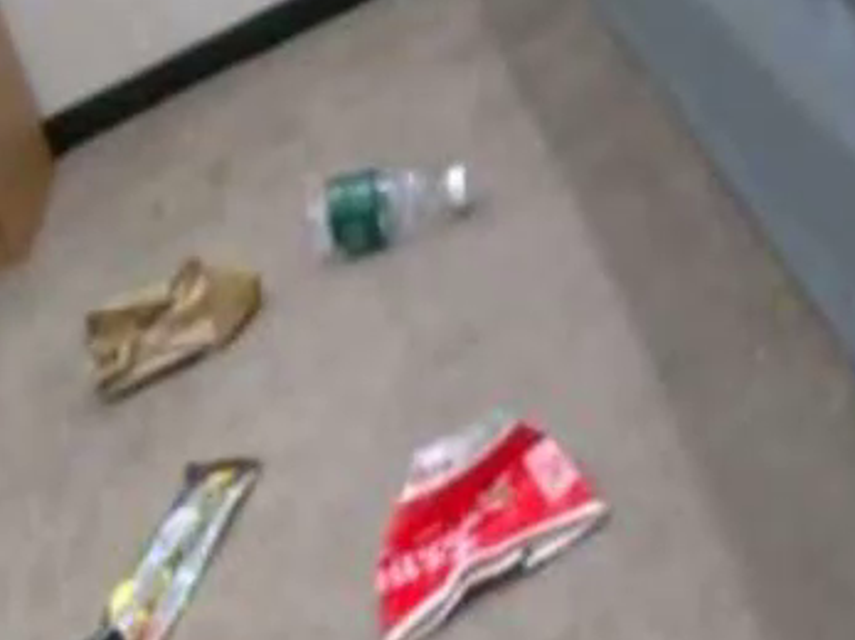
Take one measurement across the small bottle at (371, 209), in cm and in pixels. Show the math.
Physical span ≈ 16.5 cm
Opposite edges: (310, 225), (468, 186)
Apparent span = √((468 − 310)² + (225 − 186)²) = 163 px
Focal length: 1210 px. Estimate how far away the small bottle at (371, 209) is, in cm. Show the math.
Depth = focal length × physical span / apparent span = 1210 × 16.5 / 163 = 122.5 cm
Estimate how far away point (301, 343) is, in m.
1.161
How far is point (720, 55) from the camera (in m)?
0.869
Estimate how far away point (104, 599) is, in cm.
97.5
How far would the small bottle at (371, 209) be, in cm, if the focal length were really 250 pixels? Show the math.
Depth = focal length × physical span / apparent span = 250 × 16.5 / 163 = 25.3 cm
